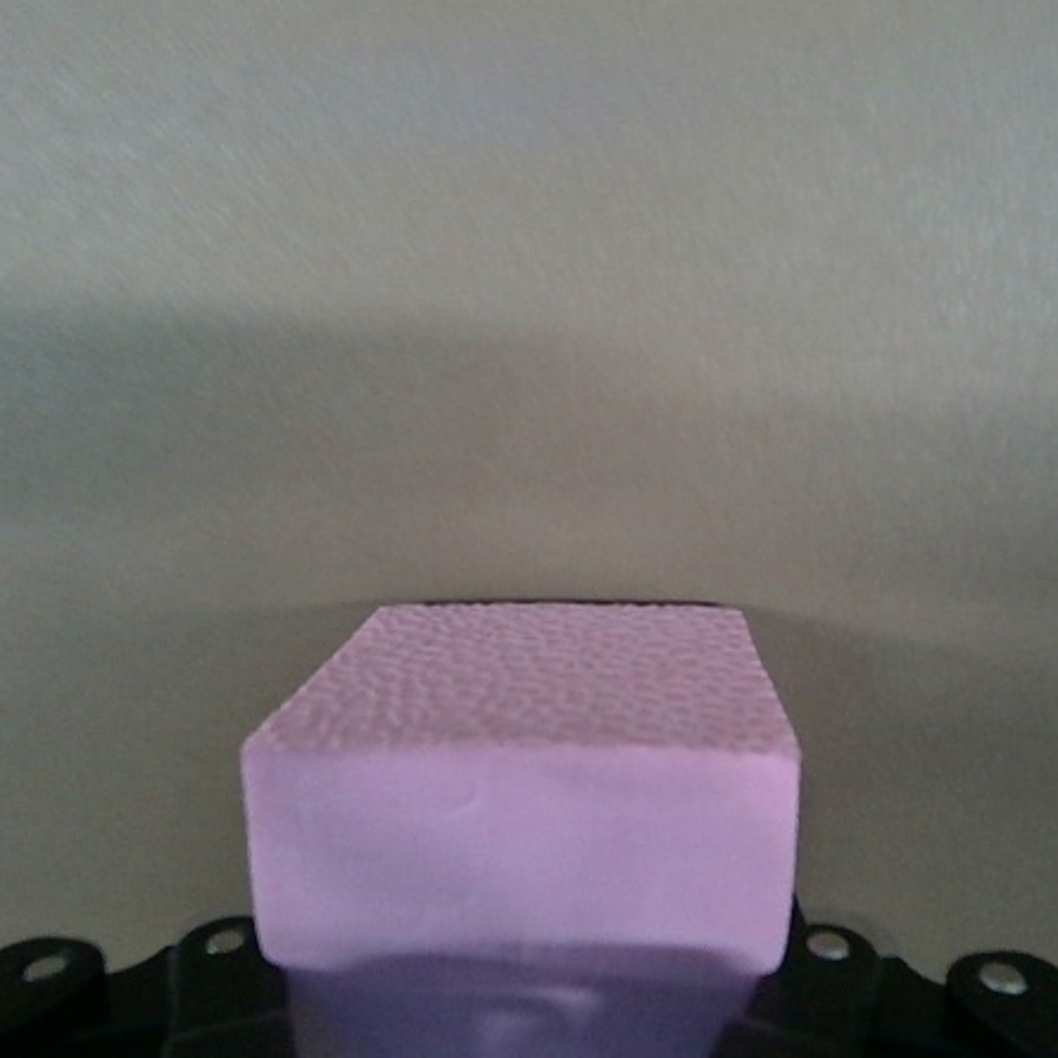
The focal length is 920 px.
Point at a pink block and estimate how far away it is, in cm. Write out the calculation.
Location: (517, 785)
Edges: (245, 784), (797, 792)
Apparent span = √((797 - 245)² + (792 - 784)²) = 552 px
True span ≈ 5.9 cm
Distance from the camera = focal length · true span / apparent span = 920 · 5.9 / 552 = 9.8 cm
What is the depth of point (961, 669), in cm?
15.6
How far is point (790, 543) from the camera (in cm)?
15.1
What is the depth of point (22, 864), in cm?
16.9
